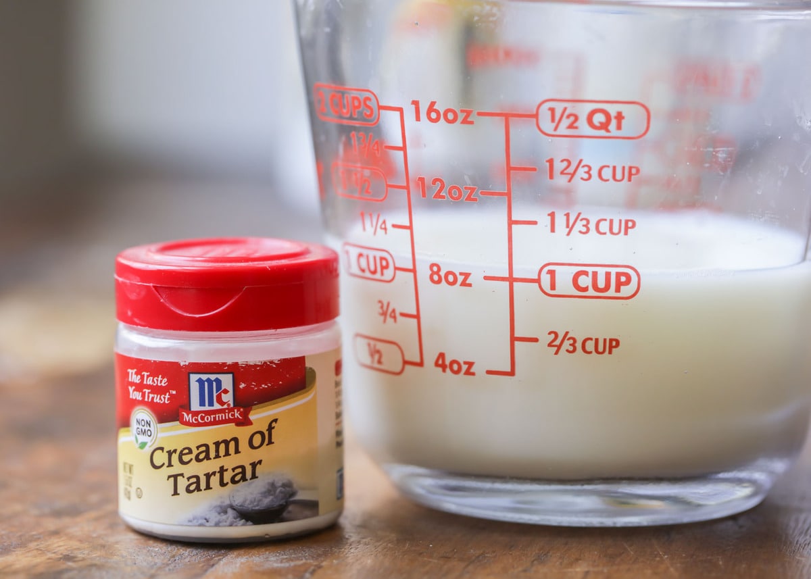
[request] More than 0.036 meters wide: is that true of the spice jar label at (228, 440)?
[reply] Yes
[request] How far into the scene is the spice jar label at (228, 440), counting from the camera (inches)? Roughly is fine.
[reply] 14 inches
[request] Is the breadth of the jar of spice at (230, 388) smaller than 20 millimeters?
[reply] No
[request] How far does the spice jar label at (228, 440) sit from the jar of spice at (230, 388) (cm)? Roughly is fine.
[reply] 1 centimeter
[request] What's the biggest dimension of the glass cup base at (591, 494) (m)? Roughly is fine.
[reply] 0.08 meters
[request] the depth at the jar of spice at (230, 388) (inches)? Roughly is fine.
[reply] 14 inches
